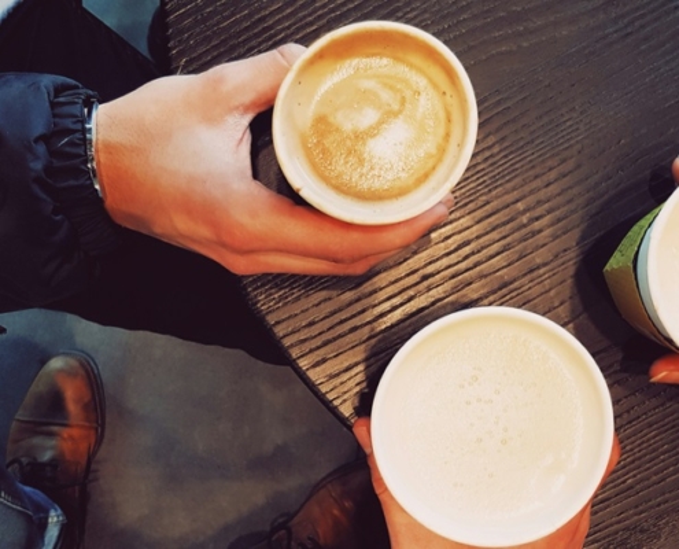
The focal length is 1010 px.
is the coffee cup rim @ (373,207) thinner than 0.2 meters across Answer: yes
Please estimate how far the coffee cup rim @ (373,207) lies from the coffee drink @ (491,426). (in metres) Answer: 0.099 meters
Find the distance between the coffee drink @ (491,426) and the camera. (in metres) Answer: 0.399 meters
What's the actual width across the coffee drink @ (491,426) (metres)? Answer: 0.093 meters
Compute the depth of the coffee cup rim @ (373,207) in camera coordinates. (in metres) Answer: 0.384 meters
